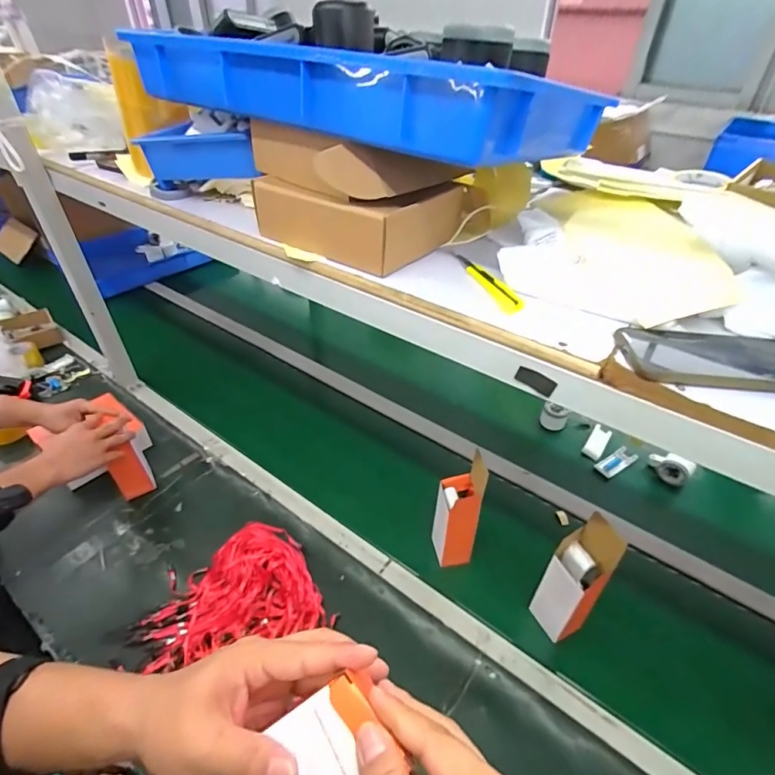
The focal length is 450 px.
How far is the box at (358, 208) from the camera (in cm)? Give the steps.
Opposite edges: (252, 182), (457, 230)
Actual span ~ 26.4 cm
Apparent span = sqrt((457 - 252)**2 + (230 - 182)**2) = 211 px
Depth = focal length * actual span / apparent span = 450 * 26.4 / 211 = 56.3 cm
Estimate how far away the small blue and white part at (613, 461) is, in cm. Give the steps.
Opposite edges: (602, 476), (637, 454)
Actual span ~ 9.1 cm
Apparent span = sqrt((637 - 602)**2 + (476 - 454)**2) = 41 px
Depth = focal length * actual span / apparent span = 450 * 9.1 / 41 = 99.9 cm
